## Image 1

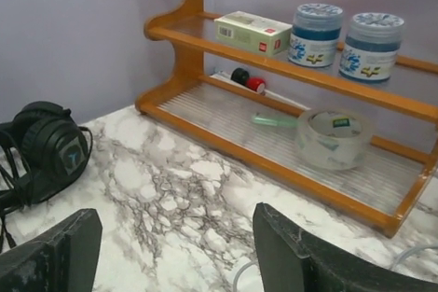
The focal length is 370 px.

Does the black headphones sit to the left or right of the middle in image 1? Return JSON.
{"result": "left"}
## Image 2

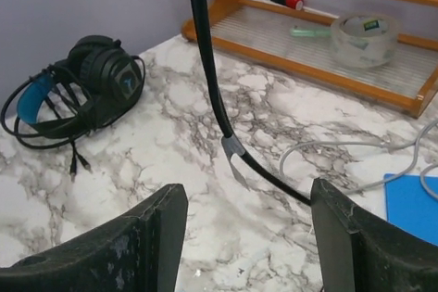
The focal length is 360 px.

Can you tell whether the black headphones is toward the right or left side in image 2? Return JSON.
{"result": "left"}
